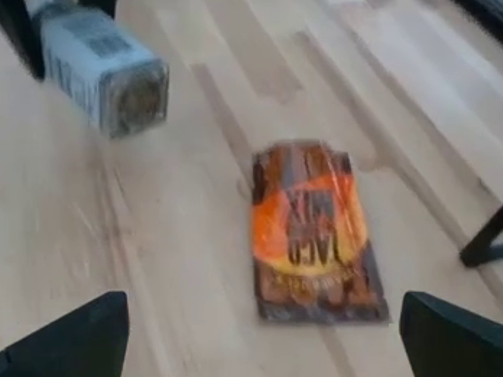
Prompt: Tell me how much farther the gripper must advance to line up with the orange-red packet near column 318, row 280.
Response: The forward offset of the orange-red packet near column 318, row 280 from the gripper's fingertips along the tool axis is 166 millimeters.

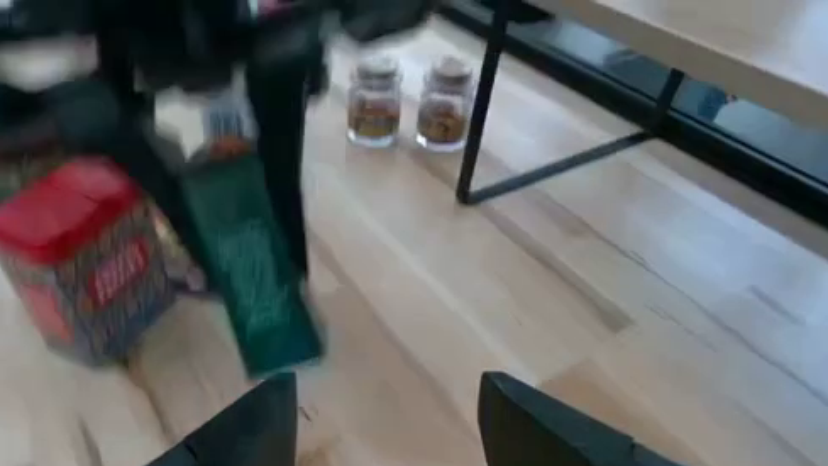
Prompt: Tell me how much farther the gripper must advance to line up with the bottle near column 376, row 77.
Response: The forward offset of the bottle near column 376, row 77 from the gripper's fingertips along the tool axis is 337 millimeters.

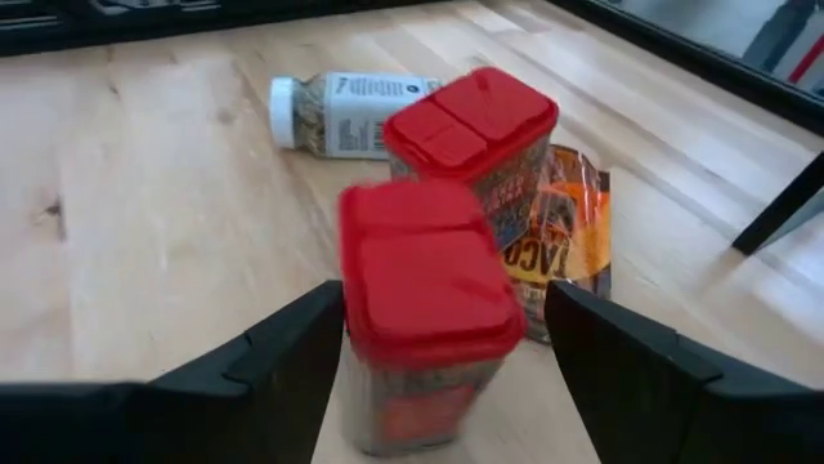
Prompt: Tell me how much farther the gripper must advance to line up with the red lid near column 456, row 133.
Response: The forward offset of the red lid near column 456, row 133 from the gripper's fingertips along the tool axis is 70 millimeters.

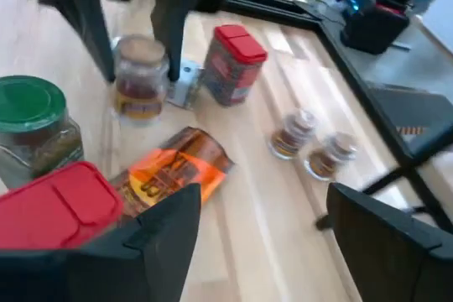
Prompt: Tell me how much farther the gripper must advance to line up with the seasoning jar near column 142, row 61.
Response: The forward offset of the seasoning jar near column 142, row 61 from the gripper's fingertips along the tool axis is 87 millimeters.

